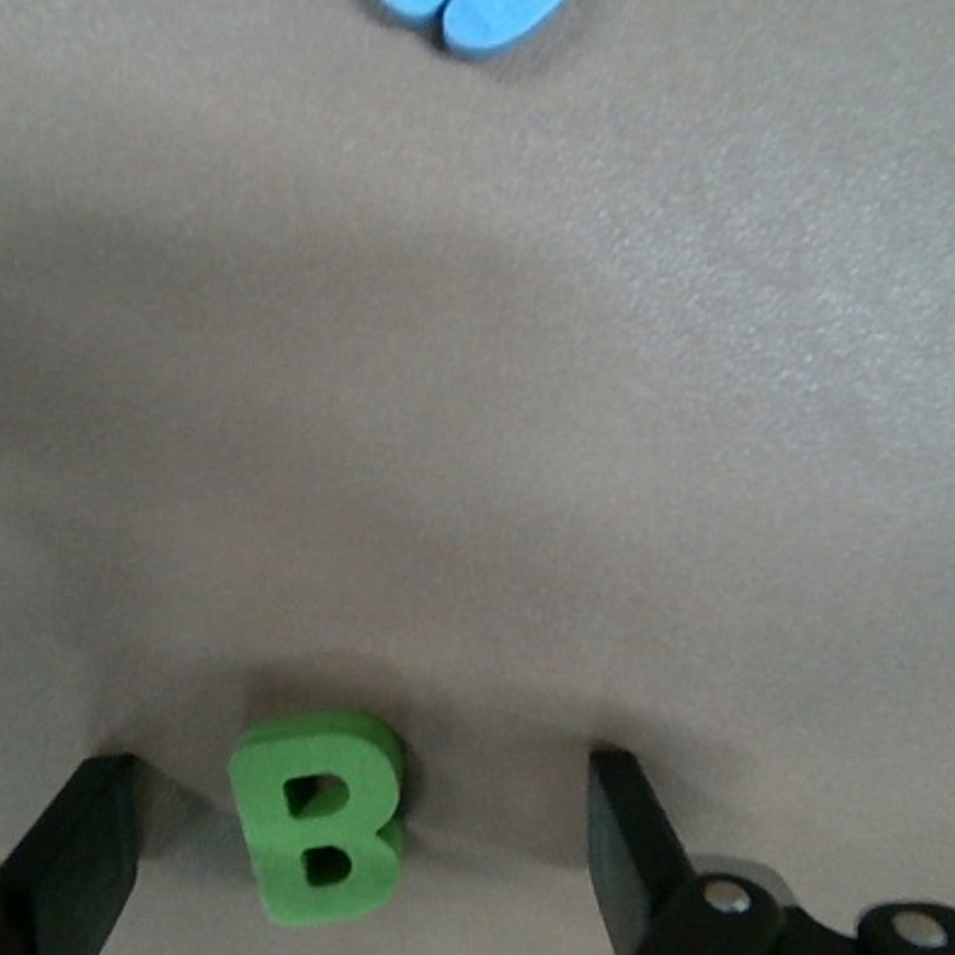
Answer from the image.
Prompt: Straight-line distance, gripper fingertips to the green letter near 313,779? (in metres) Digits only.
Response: 0.023

